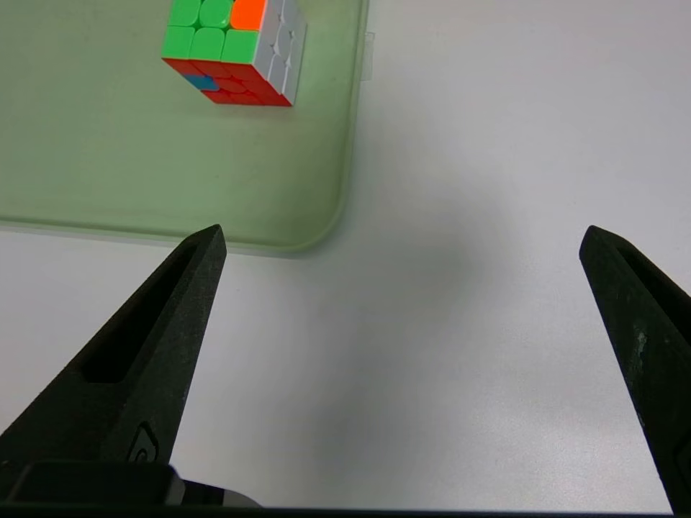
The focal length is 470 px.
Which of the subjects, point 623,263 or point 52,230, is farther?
point 52,230

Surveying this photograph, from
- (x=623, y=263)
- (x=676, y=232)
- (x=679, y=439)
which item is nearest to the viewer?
(x=679, y=439)

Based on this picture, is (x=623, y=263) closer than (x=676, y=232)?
Yes

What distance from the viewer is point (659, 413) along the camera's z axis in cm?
8.0

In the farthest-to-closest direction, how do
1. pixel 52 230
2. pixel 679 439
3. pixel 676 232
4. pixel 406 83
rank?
pixel 52 230, pixel 406 83, pixel 676 232, pixel 679 439

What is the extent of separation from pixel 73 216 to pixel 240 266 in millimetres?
130

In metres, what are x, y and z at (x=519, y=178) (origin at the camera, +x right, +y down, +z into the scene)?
(0.095, -0.044, 0.253)

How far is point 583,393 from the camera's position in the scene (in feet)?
0.765

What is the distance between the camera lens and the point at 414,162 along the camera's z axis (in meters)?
0.268

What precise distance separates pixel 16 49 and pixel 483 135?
34.3 cm

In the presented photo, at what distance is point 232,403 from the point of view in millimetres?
279

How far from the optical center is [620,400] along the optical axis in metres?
0.228

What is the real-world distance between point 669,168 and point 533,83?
84 mm

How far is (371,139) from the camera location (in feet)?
0.907

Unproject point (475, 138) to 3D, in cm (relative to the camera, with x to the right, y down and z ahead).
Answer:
(7.3, -6.8, 26.2)

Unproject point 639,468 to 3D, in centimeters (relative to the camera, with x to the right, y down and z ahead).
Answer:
(14.5, 10.3, 22.3)

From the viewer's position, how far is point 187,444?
28.4cm

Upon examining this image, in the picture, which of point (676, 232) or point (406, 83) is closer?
point (676, 232)

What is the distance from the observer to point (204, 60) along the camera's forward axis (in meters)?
0.244

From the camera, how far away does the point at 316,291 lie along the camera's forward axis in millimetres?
274

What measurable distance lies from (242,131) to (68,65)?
0.491ft

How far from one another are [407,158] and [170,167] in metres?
0.153

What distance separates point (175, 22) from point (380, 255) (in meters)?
0.167
